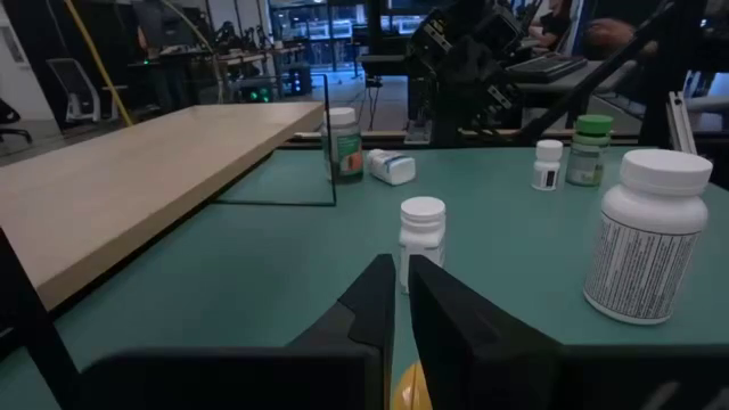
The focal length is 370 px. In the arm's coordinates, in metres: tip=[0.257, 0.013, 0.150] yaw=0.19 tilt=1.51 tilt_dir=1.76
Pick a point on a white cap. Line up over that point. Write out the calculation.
White cap: pixel (658, 171)
Going straight down, the gripper lands: below the image
Error right in the image ≈ 0.183 m
Error up in the image ≈ 0.142 m
Image right, in the arm's axes = (cos(yaw), sin(yaw)) = (cos(0.19), sin(0.19)) = (0.982, 0.189)
Image up, in the arm's axes = (-sin(yaw), cos(yaw)) = (-0.189, 0.982)
Move = error right · image right + error up · image up = 0.183 · (0.982, 0.189) + 0.142 · (-0.189, 0.982) = (0.153, 0.174) m
Target = tip + move = (0.257, 0.013) + (0.153, 0.174) = (0.410, 0.187) m
Distance to move = √(0.153² + 0.174²) = 0.232 m
Lined up already (within 0.02 m)? 0.232 ≥ 0.02, so no
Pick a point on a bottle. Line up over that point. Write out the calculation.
Bottle: pixel (654, 208)
Going straight down, the gripper lands: below the image
Error right in the image ≈ 0.185 m
Error up in the image ≈ 0.140 m
Image right, in the arm's axes = (cos(yaw), sin(yaw)) = (cos(0.19), sin(0.19)) = (0.982, 0.189)
Image up, in the arm's axes = (-sin(yaw), cos(yaw)) = (-0.189, 0.982)
Move = error right · image right + error up · image up = 0.185 · (0.982, 0.189) + 0.140 · (-0.189, 0.982) = (0.155, 0.172) m
Target = tip + move = (0.257, 0.013) + (0.155, 0.172) = (0.412, 0.185) m
Distance to move = √(0.155² + 0.172²) = 0.232 m
Lined up already (within 0.02 m)? 0.232 ≥ 0.02, so no
